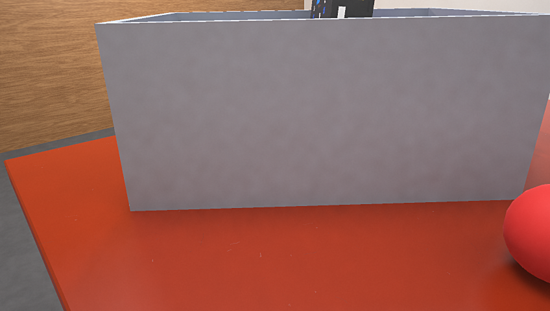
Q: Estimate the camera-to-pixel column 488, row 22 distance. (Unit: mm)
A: 299mm, roughly.
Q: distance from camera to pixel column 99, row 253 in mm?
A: I'd estimate 297mm.
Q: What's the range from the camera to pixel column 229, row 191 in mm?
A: Pixel column 229, row 191 sits about 351mm away.
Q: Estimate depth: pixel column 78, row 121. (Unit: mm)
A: Estimated at 2470mm.
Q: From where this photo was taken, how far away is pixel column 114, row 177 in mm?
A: Looks like 425mm.
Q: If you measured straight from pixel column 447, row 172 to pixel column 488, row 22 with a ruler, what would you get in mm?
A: The distance is about 133mm.
